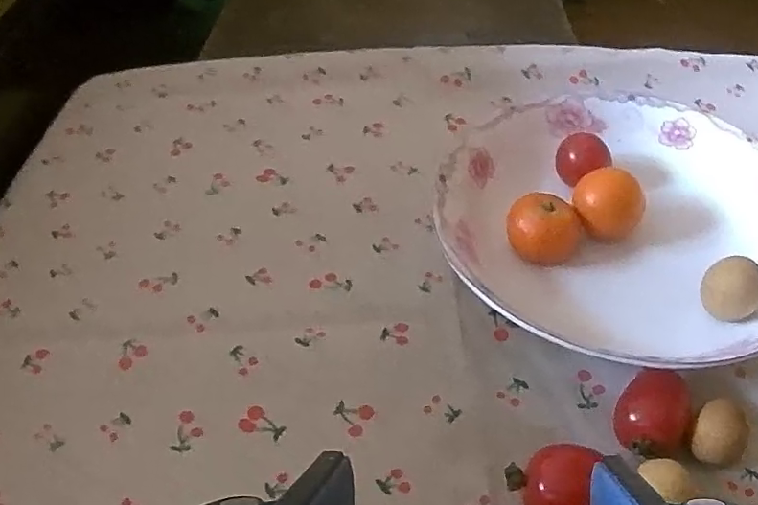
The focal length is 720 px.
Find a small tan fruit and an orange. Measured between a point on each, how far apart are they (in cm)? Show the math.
Small tan fruit: pixel (721, 429), depth: about 25.0 cm
Orange: pixel (539, 222), depth: about 30.7 cm
Difference across the image: about 10.2 cm
Depth difference = 30.7 - 25.0 = 5.7 cm
Total distance = sqrt(difference across the image^2 + depth difference^2) = sqrt(10.2^2 + 5.7^2) = 11.7 cm
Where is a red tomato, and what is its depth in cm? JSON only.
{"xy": [652, 417], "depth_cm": 25.2}
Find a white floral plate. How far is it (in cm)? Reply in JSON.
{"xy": [721, 195], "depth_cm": 35.1}
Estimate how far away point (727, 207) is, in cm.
34.6
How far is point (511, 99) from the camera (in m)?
0.42
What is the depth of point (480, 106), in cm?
41.4
